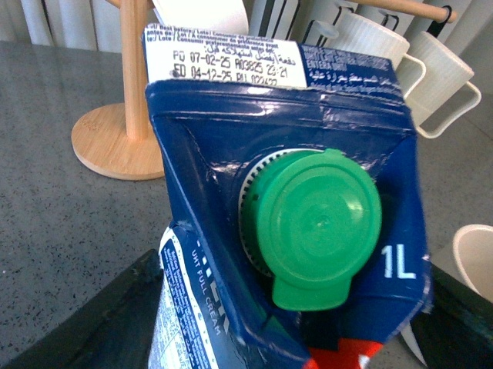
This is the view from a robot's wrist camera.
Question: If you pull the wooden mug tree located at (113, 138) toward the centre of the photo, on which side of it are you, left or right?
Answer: Right.

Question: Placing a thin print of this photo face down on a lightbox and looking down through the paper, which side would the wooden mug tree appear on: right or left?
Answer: Right.

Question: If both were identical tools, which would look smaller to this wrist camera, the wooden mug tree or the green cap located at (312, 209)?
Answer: The wooden mug tree.

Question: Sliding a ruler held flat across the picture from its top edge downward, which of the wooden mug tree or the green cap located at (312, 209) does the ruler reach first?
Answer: The wooden mug tree.

